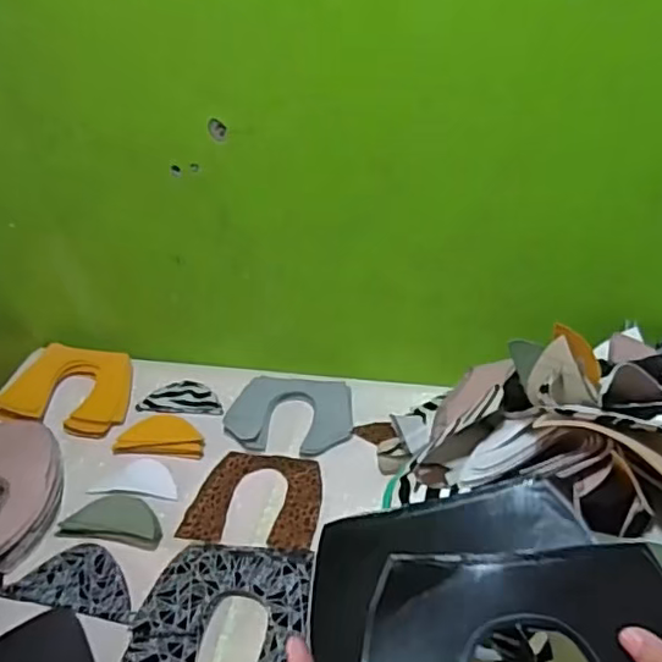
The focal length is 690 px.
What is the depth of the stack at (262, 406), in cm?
85.5
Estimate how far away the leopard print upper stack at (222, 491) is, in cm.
77.1
